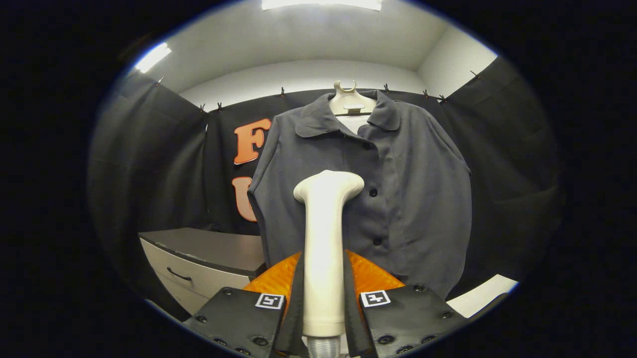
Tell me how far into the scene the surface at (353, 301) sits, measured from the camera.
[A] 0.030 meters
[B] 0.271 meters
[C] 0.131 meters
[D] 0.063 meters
D
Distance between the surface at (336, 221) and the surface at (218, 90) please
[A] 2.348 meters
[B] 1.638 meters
A
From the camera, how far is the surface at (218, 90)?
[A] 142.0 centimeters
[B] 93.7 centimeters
A
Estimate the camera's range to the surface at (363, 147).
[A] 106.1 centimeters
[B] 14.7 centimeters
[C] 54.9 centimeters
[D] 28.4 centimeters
D
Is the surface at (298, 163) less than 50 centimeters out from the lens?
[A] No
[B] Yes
B
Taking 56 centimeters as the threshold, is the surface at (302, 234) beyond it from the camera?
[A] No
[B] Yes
A
